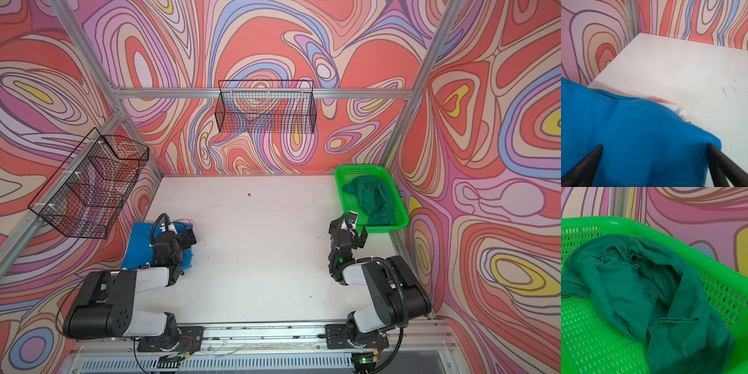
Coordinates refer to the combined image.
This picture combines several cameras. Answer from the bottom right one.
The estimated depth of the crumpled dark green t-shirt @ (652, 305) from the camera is 11.5 in.
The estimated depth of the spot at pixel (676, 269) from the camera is 11.2 in.
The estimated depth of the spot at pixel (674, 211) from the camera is 15.8 in.
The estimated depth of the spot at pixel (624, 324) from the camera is 10.5 in.
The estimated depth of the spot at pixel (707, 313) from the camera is 11.2 in.
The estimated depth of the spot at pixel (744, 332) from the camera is 11.0 in.
